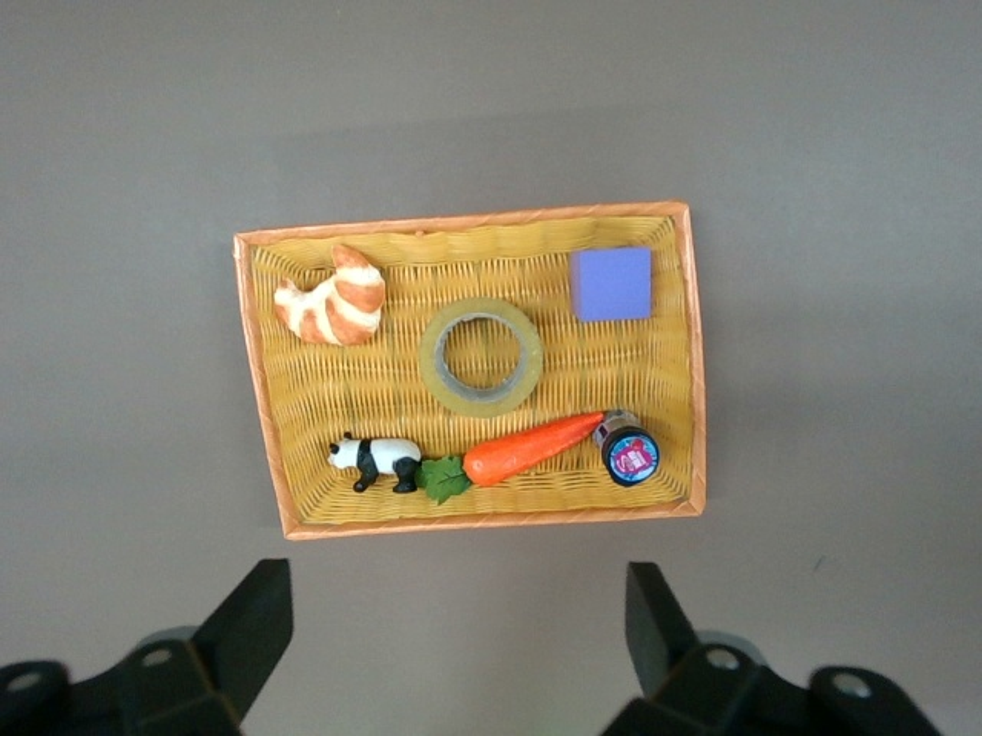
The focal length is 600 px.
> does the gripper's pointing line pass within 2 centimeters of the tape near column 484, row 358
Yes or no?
no
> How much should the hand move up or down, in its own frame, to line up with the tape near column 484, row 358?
4 centimeters up
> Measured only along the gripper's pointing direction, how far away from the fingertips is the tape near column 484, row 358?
43 centimeters
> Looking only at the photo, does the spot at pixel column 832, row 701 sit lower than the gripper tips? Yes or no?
yes
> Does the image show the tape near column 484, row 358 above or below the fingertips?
above
